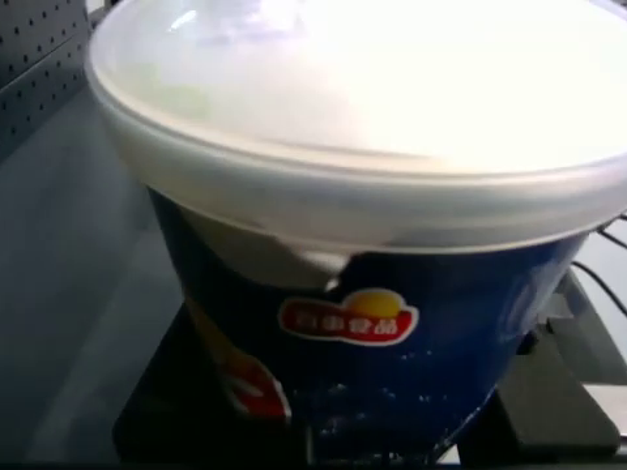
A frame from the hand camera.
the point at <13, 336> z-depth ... 260 millimetres.
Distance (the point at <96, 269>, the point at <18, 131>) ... 214 millimetres.
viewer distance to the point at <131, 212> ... 357 millimetres.
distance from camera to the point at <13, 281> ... 293 millimetres.
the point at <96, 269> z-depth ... 307 millimetres.
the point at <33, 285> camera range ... 291 millimetres.
